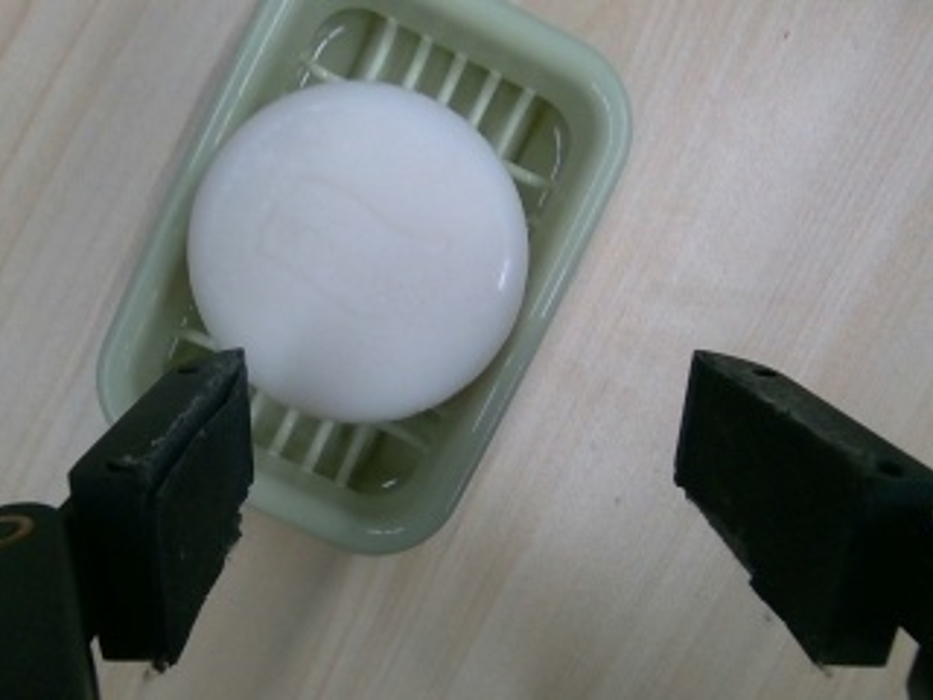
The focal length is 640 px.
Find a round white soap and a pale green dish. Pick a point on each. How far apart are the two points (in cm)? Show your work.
Round white soap: at (357, 237), depth ≈ 11.5 cm
Pale green dish: at (362, 482), depth ≈ 15.7 cm
Difference in the image plane ≈ 5.3 cm
Depth difference = 15.7 - 11.5 = 4.2 cm
Distance = √(difference in the image plane² + depth difference²) = √(5.3² + 4.2²) = 6.8 cm
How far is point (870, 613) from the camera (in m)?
0.069
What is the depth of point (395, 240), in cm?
11.5
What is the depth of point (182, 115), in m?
0.160
